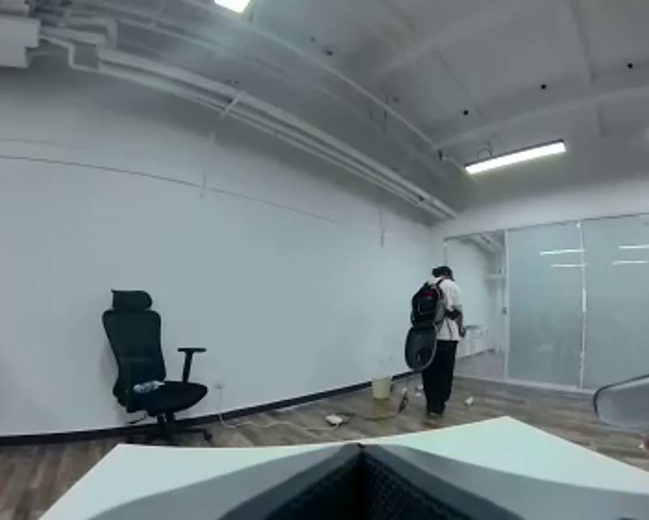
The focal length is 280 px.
1. The spot at (572, 263) nearer to the lens than the spot at (111, 228)? Return a boolean.
False
2. If you measured from the camera, would the spot at (520, 174) or the spot at (226, 267) be closer?
The spot at (226, 267)
3. Let me know the depth of the spot at (328, 328). Round it.
Approx. 10 feet
